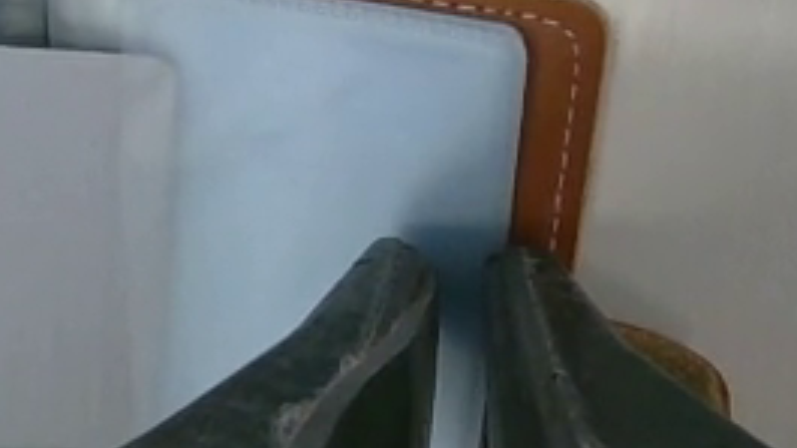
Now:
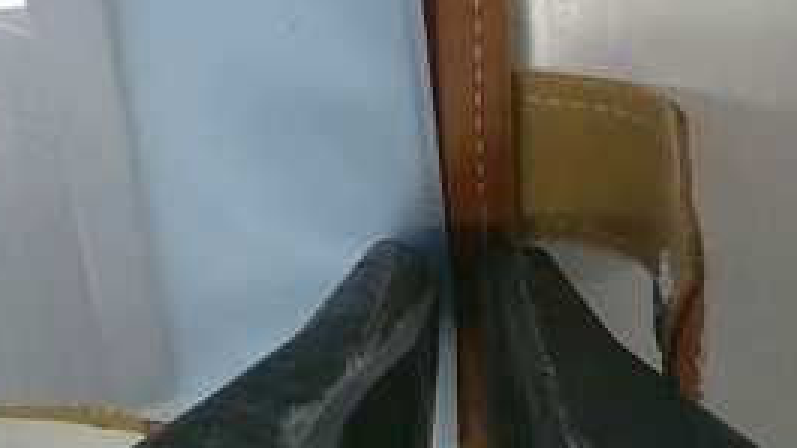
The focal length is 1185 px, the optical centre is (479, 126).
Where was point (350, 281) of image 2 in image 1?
on the gripper
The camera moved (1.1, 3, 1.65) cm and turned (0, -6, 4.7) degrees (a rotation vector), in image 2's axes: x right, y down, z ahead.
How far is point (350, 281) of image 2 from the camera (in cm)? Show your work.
In image 1: it moves with the camera, so can't triangulate
Depth ≈ 12.5 cm
